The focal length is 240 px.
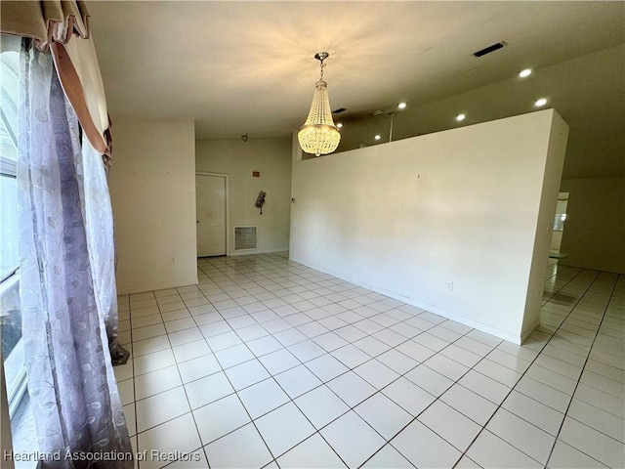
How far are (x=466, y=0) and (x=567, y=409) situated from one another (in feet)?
9.83

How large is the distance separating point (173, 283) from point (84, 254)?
3.27m

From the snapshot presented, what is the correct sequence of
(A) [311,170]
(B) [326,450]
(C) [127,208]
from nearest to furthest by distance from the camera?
1. (B) [326,450]
2. (C) [127,208]
3. (A) [311,170]

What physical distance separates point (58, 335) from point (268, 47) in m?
2.41

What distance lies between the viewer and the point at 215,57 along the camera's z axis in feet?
7.06

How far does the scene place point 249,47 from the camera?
207 cm

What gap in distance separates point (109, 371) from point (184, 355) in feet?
3.49

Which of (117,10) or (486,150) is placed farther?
(486,150)

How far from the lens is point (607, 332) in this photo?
9.53 feet

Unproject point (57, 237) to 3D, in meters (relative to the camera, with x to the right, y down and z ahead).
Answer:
(-1.05, 0.01, 1.00)

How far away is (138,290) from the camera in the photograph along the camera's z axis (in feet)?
12.2

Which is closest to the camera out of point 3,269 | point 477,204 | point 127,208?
point 3,269

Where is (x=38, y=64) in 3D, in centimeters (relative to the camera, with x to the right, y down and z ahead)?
(-106, -66, 94)

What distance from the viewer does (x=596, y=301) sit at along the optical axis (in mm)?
3951

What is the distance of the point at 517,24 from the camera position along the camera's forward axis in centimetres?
199

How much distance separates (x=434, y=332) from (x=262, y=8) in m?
3.36

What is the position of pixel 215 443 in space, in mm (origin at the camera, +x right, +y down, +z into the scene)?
(-574, 1232, 1439)

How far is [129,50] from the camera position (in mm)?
1903

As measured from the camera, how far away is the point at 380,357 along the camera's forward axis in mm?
2297

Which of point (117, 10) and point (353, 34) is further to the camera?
point (353, 34)

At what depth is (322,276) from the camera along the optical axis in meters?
4.86

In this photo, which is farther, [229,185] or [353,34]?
[229,185]

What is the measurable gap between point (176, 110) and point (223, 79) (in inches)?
47.6
